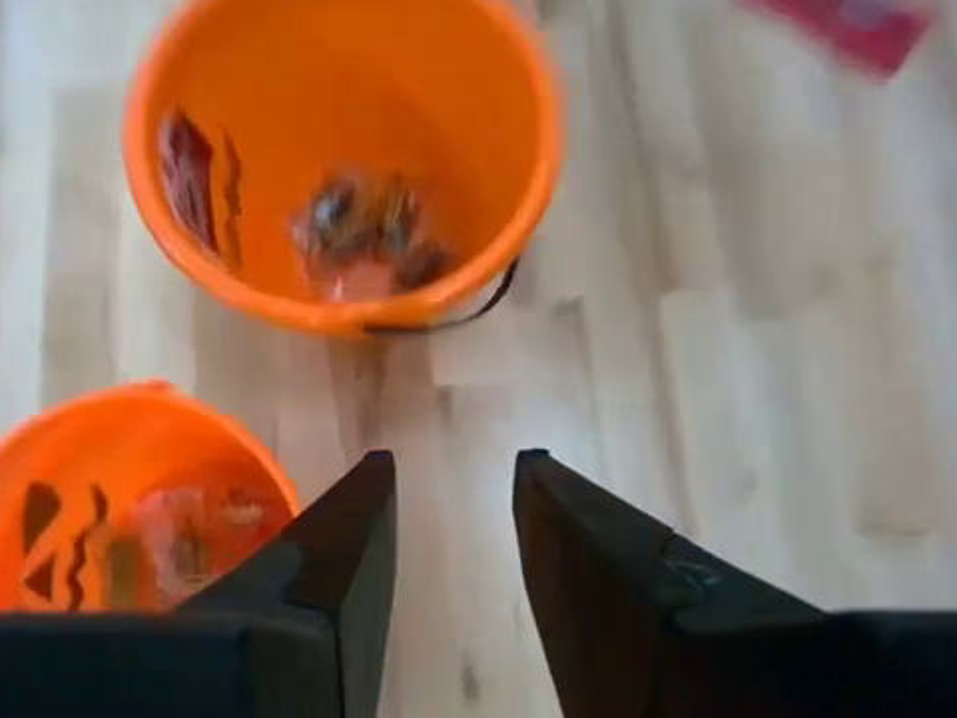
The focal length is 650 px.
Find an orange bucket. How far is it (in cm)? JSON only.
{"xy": [310, 88], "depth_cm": 32.5}
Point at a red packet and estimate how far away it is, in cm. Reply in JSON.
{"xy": [868, 30], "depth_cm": 41.3}
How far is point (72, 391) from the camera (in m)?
0.36
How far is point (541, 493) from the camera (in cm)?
8.8
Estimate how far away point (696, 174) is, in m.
0.39
